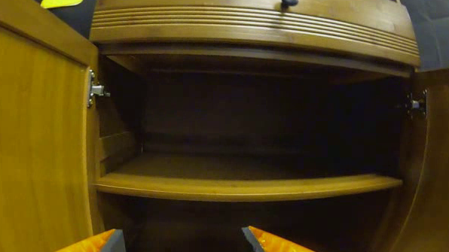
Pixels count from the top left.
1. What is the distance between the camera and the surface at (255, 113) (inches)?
25.7 inches.
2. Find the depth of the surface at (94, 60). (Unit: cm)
27.2 centimeters.
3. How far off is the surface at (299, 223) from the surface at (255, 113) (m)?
0.451 meters.
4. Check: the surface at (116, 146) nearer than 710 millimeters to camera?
Yes.
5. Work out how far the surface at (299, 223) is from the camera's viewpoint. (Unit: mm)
731 millimeters.
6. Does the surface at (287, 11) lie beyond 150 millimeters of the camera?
Yes.
